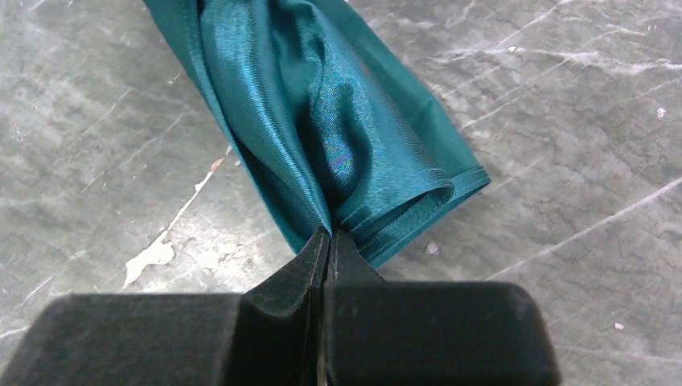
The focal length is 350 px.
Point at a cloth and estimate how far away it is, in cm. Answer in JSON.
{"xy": [359, 160], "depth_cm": 15.0}
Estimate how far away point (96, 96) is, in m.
0.193
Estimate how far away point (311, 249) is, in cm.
11.4
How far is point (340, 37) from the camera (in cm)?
16.4
